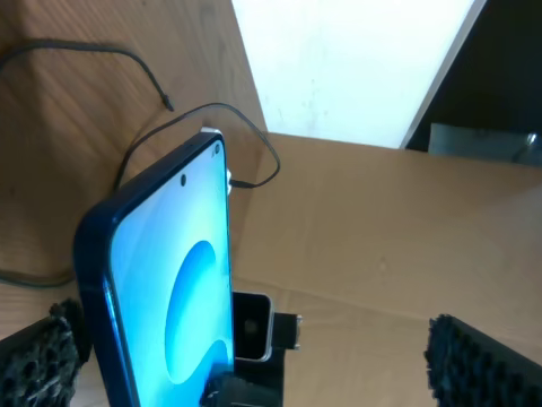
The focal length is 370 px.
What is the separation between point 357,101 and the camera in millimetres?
804

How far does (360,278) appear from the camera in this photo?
89.3cm

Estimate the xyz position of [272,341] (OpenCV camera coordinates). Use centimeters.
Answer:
(0.1, 8.9, 23.6)

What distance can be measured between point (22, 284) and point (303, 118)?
758 millimetres

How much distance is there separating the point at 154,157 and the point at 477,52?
24.11 inches

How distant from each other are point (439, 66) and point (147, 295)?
701mm

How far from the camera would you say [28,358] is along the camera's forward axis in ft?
0.247

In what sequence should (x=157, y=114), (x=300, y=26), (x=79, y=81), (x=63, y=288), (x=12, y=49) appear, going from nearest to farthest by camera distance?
1. (x=12, y=49)
2. (x=79, y=81)
3. (x=63, y=288)
4. (x=157, y=114)
5. (x=300, y=26)

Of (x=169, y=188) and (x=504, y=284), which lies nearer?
(x=169, y=188)

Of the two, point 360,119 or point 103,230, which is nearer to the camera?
point 103,230

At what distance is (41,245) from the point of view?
29.2 cm

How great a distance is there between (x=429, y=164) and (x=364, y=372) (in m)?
0.527

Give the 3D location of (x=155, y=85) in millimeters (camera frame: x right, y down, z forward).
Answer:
(-132, -135, 414)

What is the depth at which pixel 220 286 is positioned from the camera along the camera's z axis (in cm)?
13.8

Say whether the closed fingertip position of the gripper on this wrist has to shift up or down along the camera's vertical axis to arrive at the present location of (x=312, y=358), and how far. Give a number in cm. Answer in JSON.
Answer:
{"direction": "down", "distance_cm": 32.9}

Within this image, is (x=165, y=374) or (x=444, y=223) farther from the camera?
(x=444, y=223)

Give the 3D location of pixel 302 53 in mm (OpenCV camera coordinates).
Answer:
(58, -281, 690)

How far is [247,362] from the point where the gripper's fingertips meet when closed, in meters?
0.145

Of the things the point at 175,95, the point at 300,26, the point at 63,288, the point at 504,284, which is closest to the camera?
the point at 63,288

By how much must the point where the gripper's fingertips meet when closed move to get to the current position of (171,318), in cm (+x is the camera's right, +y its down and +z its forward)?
(-2.2, -0.3, 0.1)

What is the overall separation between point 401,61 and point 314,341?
0.630 metres

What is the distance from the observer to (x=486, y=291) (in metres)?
0.840

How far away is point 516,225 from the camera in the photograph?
86.5 centimetres

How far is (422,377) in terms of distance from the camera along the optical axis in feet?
2.666

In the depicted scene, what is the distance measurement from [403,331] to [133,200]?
888 millimetres

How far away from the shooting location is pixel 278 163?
1.010 m

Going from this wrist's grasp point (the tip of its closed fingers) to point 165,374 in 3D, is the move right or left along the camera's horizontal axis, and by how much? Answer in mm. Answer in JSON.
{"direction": "left", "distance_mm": 24}
